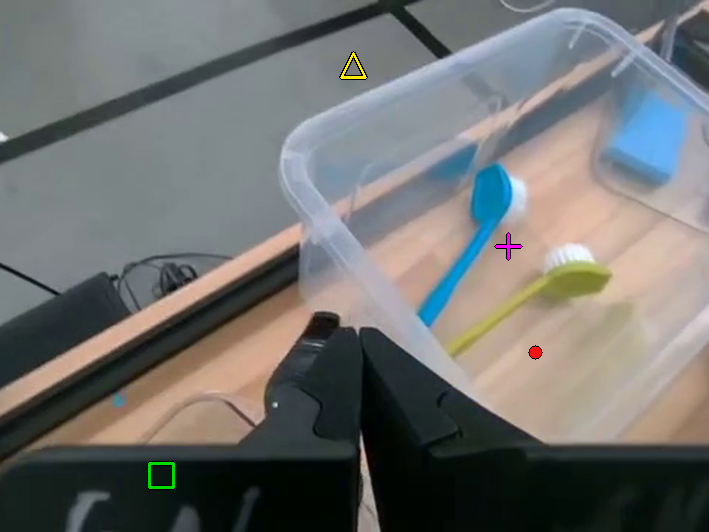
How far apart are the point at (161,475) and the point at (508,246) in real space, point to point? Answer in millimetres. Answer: ~389 mm
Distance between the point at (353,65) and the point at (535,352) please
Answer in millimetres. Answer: It comes to 1482 mm.
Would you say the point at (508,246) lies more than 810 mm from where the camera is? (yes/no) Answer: No
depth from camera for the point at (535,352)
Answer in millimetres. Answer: It's roughly 359 mm from the lens.
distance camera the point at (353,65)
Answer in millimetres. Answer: 1633 mm from the camera.
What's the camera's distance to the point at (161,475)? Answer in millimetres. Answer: Maybe 34 mm.
